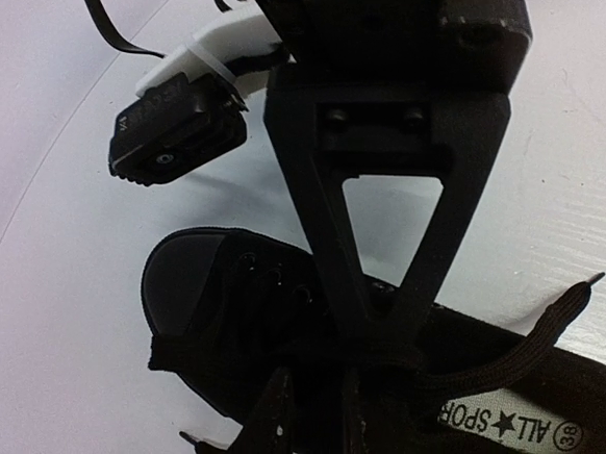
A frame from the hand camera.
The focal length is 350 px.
To bring the tool in line with the shoe seen at (237, 310), nudge it left.
Looking down the gripper's axis, the fingertips are behind the shoe seen at (237, 310) by 4.2cm.
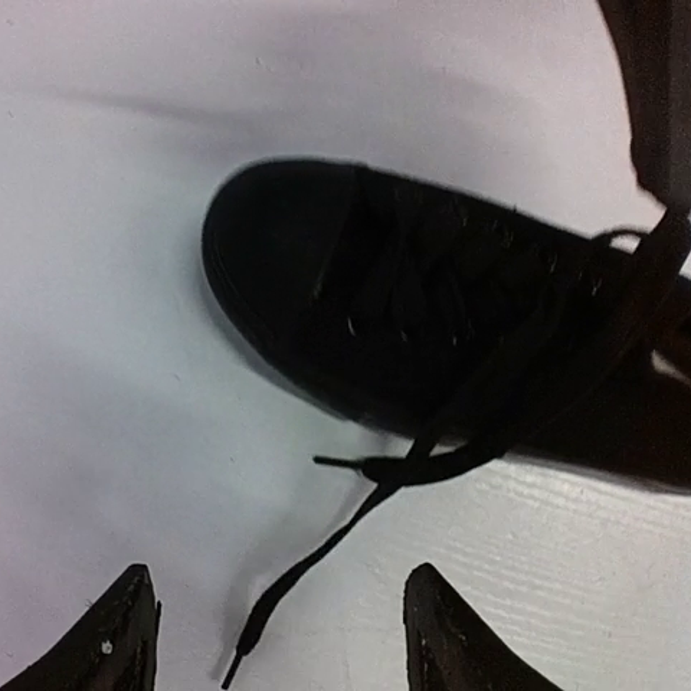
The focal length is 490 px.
To bring the tool in line with the shoe seen at (434, 313), nudge it right.
Looking down the gripper's axis, the fingertips are behind the shoe seen at (434, 313) by 7.7cm.
